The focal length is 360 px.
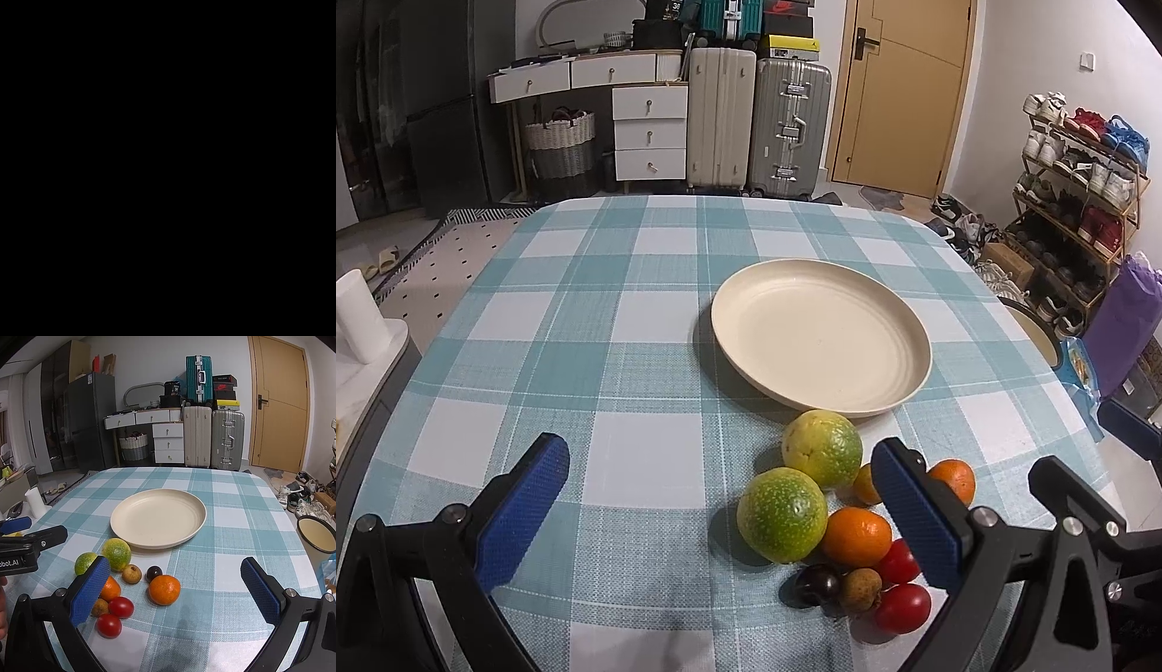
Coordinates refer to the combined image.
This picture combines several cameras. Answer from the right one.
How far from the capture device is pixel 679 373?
0.313 meters

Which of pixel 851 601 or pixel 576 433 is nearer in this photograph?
pixel 851 601

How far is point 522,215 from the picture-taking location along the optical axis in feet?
5.304

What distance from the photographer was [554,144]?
4.983 feet

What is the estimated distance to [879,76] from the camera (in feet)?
6.189

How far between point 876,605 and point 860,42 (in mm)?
2680

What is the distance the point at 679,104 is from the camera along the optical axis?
1.459 metres

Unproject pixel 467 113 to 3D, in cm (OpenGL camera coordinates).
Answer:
(-155.2, 127.0, -128.4)

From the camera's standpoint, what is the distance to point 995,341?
409mm

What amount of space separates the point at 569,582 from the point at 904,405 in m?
0.306

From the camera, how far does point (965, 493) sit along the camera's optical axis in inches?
8.12

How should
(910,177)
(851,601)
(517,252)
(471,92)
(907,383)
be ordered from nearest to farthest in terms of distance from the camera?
(851,601) → (907,383) → (517,252) → (471,92) → (910,177)

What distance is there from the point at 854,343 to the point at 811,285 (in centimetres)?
9.1

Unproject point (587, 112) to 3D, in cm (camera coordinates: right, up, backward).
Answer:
(-84.4, 120.8, -153.7)

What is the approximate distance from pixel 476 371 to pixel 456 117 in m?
2.164

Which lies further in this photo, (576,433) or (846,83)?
(846,83)

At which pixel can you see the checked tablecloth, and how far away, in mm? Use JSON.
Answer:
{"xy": [612, 340], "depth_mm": 333}

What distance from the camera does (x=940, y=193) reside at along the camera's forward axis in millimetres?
2487
